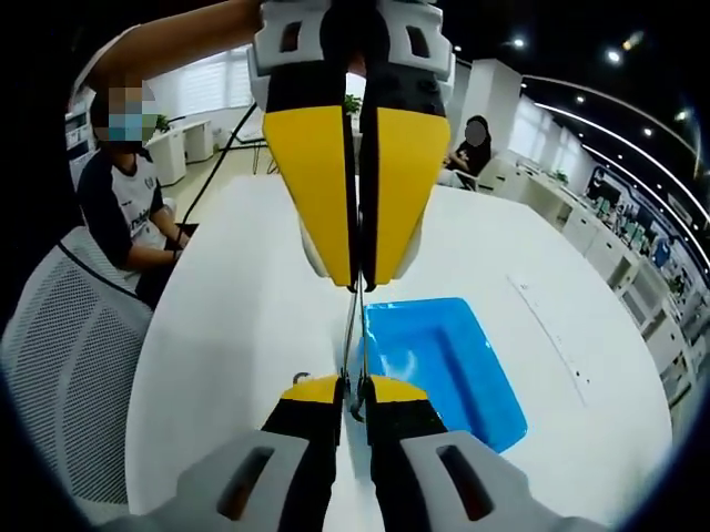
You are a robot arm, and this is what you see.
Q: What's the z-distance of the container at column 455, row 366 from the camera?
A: 227 mm
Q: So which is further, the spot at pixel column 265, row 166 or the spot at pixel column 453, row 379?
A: the spot at pixel column 265, row 166
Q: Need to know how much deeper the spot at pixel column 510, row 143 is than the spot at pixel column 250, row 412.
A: 3161 mm
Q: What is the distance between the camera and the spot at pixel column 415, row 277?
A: 339 mm
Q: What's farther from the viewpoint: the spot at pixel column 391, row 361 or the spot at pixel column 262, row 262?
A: the spot at pixel column 262, row 262
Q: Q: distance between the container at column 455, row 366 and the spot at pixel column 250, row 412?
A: 214 mm
